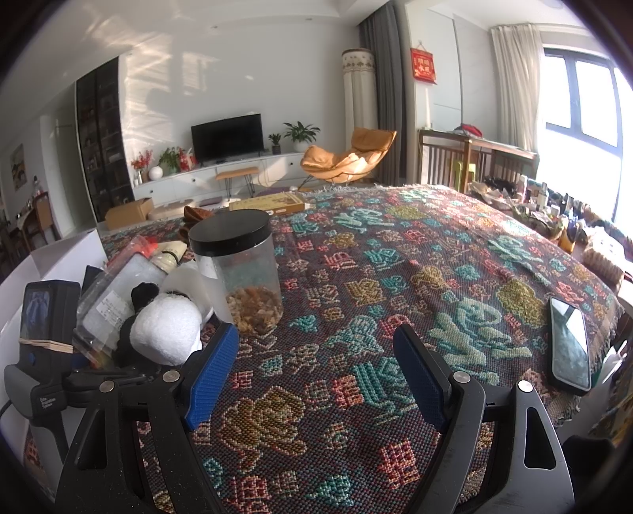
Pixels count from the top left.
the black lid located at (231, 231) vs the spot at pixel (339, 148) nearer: The black lid located at (231, 231)
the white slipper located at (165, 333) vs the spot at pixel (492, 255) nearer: The white slipper located at (165, 333)
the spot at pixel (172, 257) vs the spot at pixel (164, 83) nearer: The spot at pixel (172, 257)
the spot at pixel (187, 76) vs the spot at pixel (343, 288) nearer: The spot at pixel (343, 288)
